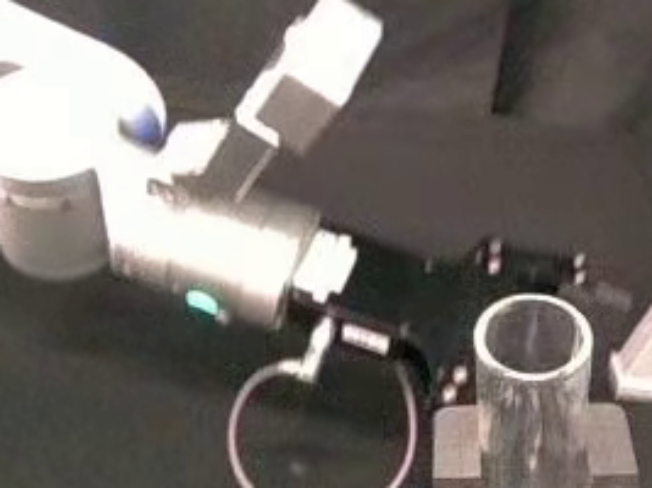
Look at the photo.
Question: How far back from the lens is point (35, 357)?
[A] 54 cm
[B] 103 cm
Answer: A

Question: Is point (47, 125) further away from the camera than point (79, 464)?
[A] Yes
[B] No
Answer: B

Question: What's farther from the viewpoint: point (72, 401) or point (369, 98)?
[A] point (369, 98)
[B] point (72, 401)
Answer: A

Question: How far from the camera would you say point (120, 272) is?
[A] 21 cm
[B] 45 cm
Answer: B

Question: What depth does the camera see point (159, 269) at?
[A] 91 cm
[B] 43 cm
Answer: B

